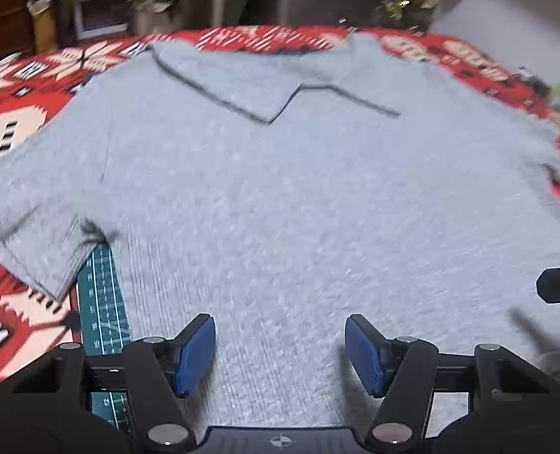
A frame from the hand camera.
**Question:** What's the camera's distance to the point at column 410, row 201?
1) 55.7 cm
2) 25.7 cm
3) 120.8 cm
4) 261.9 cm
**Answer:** 2

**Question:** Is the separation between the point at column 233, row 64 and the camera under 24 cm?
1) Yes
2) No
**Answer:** 2

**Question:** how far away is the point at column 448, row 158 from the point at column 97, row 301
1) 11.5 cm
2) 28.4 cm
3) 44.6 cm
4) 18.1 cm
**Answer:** 2

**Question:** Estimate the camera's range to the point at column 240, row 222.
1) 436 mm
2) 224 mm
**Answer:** 2

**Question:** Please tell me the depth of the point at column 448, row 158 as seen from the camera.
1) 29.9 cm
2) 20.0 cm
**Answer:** 1

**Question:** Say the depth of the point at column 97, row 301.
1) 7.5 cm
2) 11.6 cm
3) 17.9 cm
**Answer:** 3

